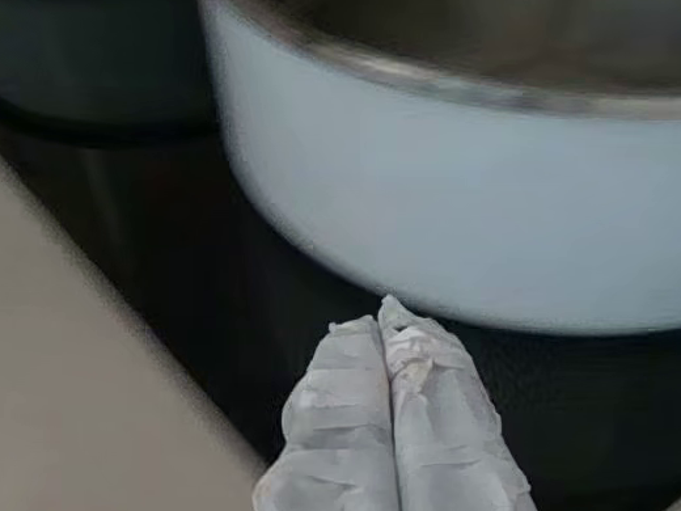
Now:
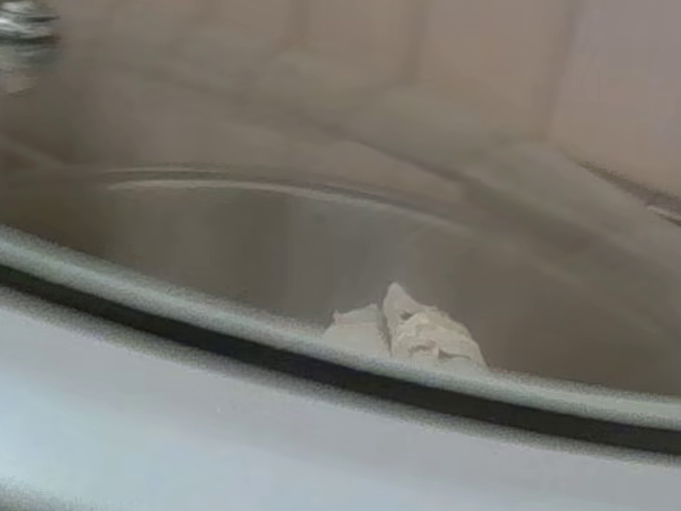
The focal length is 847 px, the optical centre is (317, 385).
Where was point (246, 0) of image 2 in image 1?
out of view
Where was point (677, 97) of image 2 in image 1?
out of view
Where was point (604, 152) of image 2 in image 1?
out of view
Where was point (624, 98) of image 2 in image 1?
out of view
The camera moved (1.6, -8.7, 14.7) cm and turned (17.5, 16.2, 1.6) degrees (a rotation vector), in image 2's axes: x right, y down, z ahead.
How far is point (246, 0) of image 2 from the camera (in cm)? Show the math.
Same point in image 1: out of view, so can't triangulate
Depth by eye ≈ 48.1 cm
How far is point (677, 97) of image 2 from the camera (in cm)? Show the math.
Same point in image 1: out of view, so can't triangulate
Depth by eye ≈ 33.7 cm
